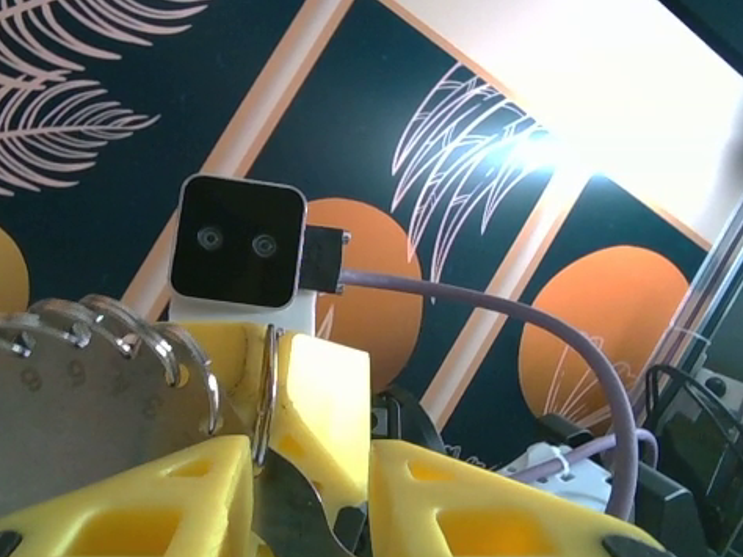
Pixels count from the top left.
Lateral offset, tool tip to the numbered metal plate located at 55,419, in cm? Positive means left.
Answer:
4.0
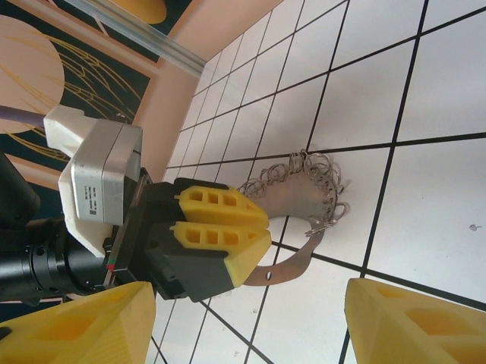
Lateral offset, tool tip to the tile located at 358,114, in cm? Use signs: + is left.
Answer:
-10.4
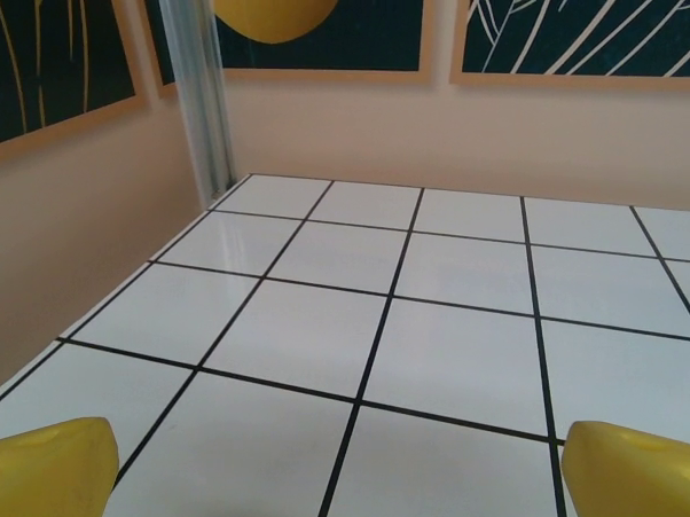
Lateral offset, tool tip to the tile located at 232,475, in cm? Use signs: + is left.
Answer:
4.9
